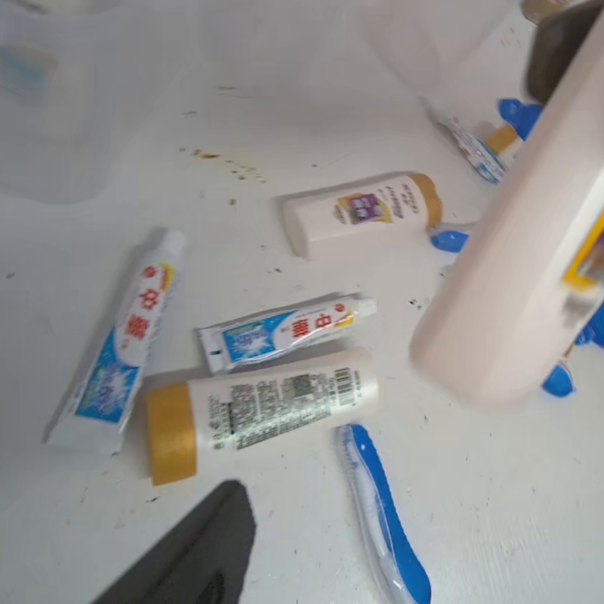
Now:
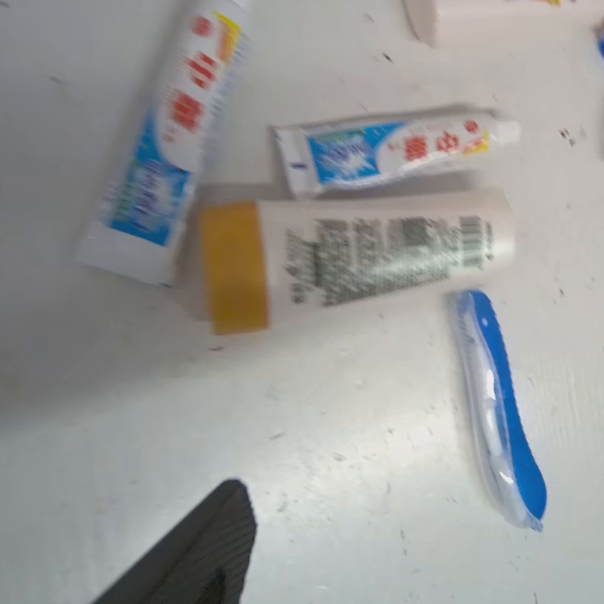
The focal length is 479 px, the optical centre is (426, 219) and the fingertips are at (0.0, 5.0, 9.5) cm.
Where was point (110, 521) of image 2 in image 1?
out of view
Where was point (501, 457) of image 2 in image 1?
[387, 557]
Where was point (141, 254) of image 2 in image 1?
[99, 431]
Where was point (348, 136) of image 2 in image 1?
[252, 327]
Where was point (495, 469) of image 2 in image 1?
[385, 574]
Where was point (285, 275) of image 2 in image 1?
[209, 429]
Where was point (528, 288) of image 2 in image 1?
[398, 418]
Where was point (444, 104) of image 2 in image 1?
[320, 295]
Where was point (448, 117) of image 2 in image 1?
[323, 303]
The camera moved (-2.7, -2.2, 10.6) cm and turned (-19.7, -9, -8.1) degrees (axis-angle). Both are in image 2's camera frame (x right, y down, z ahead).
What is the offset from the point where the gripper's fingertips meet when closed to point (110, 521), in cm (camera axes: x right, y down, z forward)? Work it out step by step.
Match in image 1: out of view, so can't triangulate
Depth ~ 15.8 cm
Right of the camera ~ -10.6 cm
Down from the camera ~ 9.4 cm
From the fingertips = (right, down, depth) - fingertips = (-10.6, 9.4, 15.8) - (0.0, 5.0, 9.5) = (-10.6, 4.4, 6.3) cm
If I closed now, would that point be between the fingertips? no
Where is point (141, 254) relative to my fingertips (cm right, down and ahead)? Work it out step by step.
Match in image 1: (99, 431)
Lens distortion: small
Without the rotation = (99, 431) rotated by (19.7, 9, 8.1) degrees = (205, 209)
Parallax in x = 205 - 141 = 64 px
Pixels from centre = 205 - 426 = -221 px
Depth = (focal length * move right - pixels from centre * move ahead) / parallax = (479 * (-2.7) - (-221) * 10.6) / 64 = (-1293.3 - (-2342.6)) / 64 = 1049.3 / 64 = 16.4 cm
Right of the camera = (x - centre x) * depth / focal length = (141 - 426) * 16.4 / 479 = -9.8 cm
Down from the camera = (y - centre y) * depth / focal length = (254 - 219) * 16.4 / 479 = 1.2 cm
From the fingertips = (right, down, depth) - fingertips = (-9.8, 1.2, 16.4) - (0.0, 5.0, 9.5) = (-9.8, -3.8, 6.9) cm
If I closed now, would that point be between the fingertips? no
